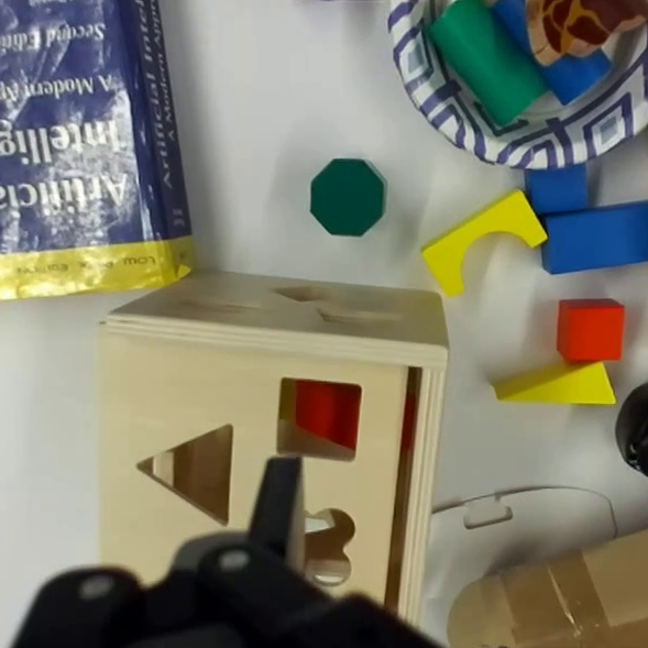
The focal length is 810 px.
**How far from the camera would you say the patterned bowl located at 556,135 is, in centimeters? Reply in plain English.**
The patterned bowl located at 556,135 sits 40.5 centimeters from the camera.

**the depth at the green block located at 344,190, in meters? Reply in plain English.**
Seen from the camera, the green block located at 344,190 lies at a depth of 0.407 meters.

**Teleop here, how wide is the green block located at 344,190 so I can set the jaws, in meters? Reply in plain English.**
The green block located at 344,190 has a width of 0.038 meters.

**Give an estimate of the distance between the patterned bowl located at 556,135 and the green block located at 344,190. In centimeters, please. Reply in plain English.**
As the crow flies, the patterned bowl located at 556,135 to the green block located at 344,190 is 10.9 centimeters.

